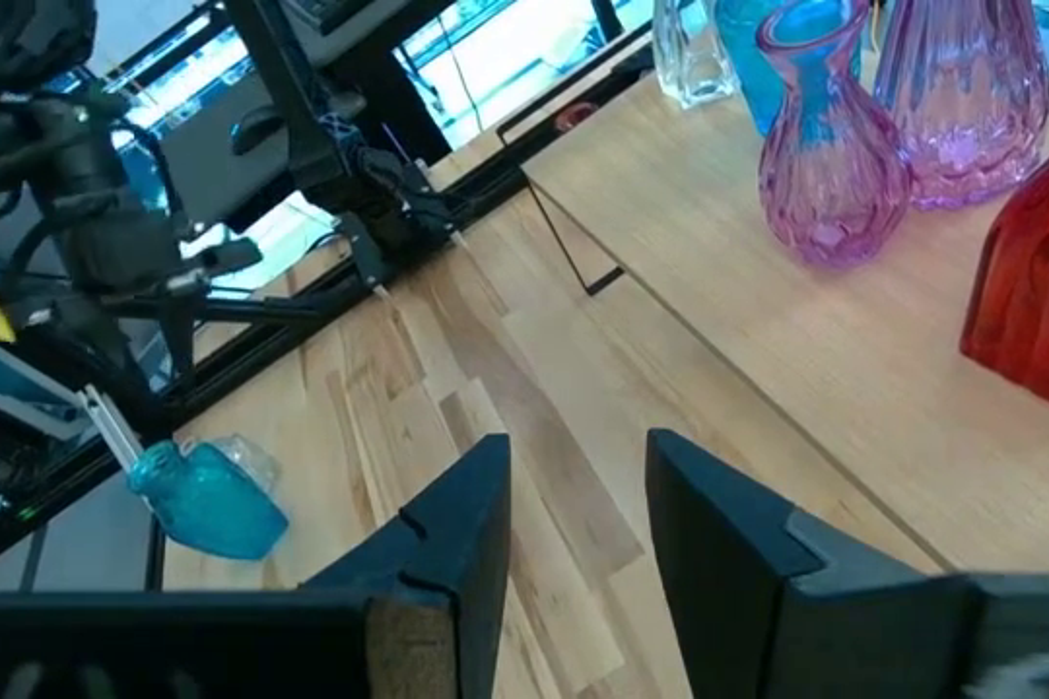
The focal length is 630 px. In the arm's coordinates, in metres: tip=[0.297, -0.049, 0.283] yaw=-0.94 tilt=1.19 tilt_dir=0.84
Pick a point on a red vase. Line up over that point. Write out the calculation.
Red vase: pixel (1044, 336)
Spot straight below the gripper: (759, 696)
Error right in the picture ≈ 0.118 m
Error up in the picture ≈ 0.081 m
Picture right, in the arm's axes = (cos(yaw), sin(yaw)) = (cos(-0.94), sin(-0.94)) = (0.590, -0.808)
Picture up, in the arm's axes = (-sin(yaw), cos(yaw)) = (0.808, 0.590)
Move = error right · picture right + error up · picture up = 0.118 · (0.590, -0.808) + 0.081 · (0.808, 0.590) = (0.135, -0.048) m
Target = tip + move = (0.297, -0.049) + (0.135, -0.048) = (0.432, -0.097) m
Length of the move = √(0.135² + (-0.048)²) = 0.143 m
Lined up before the move (within 0.02 m)? 0.143 ≥ 0.02, so no
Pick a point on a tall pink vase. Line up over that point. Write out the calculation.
Tall pink vase: pixel (962, 66)
Spot straight below the gripper: (759, 696)
Error right in the picture ≈ 0.142 m
Error up in the picture ≈ 0.188 m
Picture right, in the arm's axes = (cos(yaw), sin(yaw)) = (cos(-0.94), sin(-0.94)) = (0.590, -0.808)
Picture up, in the arm's axes = (-sin(yaw), cos(yaw)) = (0.808, 0.590)
Move = error right · picture right + error up · picture up = 0.142 · (0.590, -0.808) + 0.188 · (0.808, 0.590) = (0.236, -0.004) m
Target = tip + move = (0.297, -0.049) + (0.236, -0.004) = (0.533, -0.053) m
Length of the move = √(0.236² + (-0.004)²) = 0.236 m
Lined up before the move (within 0.02 m)? 0.236 ≥ 0.02, so no
